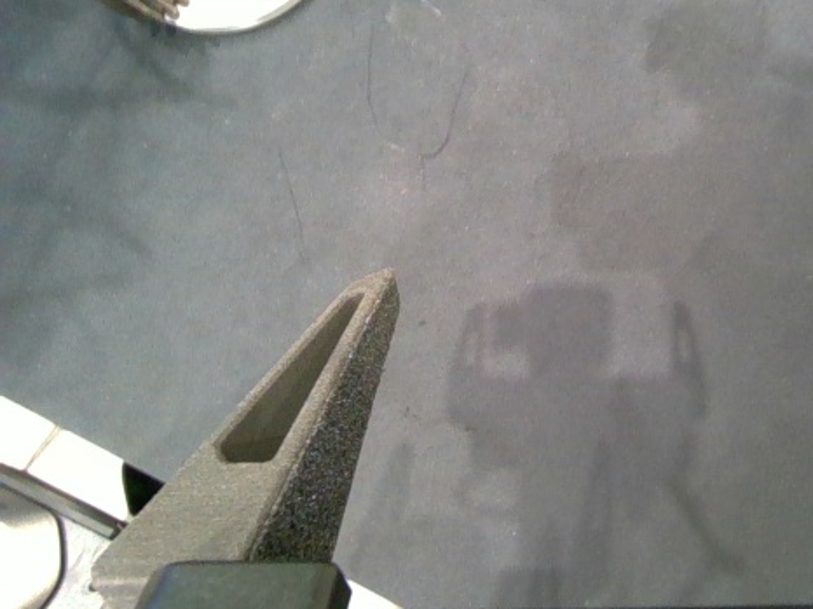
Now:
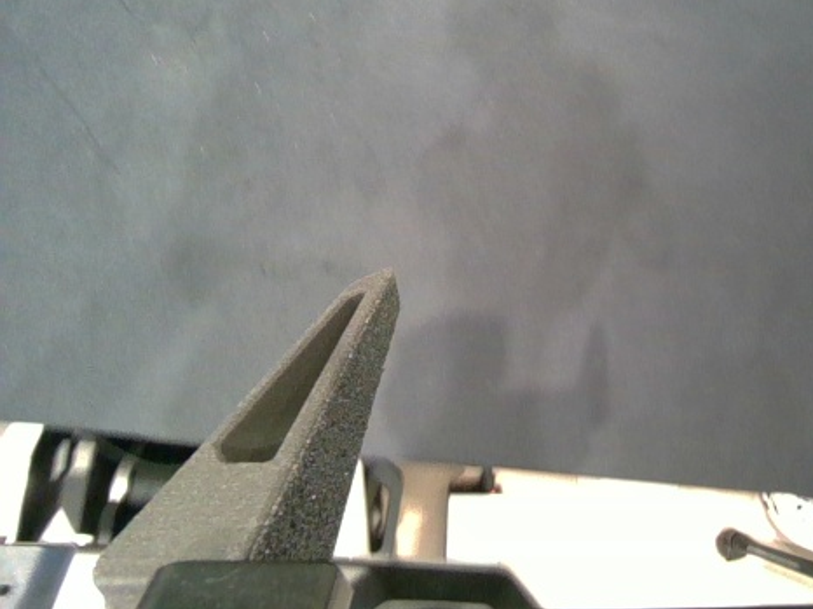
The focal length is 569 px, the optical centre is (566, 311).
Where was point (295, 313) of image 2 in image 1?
[422, 464]
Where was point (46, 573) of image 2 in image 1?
hidden
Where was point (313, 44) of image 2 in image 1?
[535, 201]
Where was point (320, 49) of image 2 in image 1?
[540, 208]
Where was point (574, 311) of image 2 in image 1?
[707, 563]
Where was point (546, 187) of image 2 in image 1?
[726, 422]
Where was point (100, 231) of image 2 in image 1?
[275, 326]
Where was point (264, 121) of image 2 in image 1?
[460, 265]
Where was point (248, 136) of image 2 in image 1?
[439, 276]
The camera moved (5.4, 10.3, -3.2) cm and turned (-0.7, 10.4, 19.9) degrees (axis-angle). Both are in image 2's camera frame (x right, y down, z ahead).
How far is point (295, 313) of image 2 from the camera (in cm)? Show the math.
Same point in image 1: (422, 464)
Lens distortion: small
With the camera's turn undone = (422, 464) rotated by (0.7, -10.4, -19.9) degrees = (373, 525)
Parallax in y = 525 - 313 = 212 px
Pixels from centre = 525 - 311 = 214 px
Depth = (focal length * move down - pixels from centre * move ahead) / parallax = (569 * 10.3 - 214 * (-3.2)) / 212 = (5860.7 - (-684.8)) / 212 = 6545.5 / 212 = 30.9 cm
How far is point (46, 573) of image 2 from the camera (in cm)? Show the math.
Same point in image 1: hidden, so can't triangulate
Depth by eye ≈ 32.8 cm
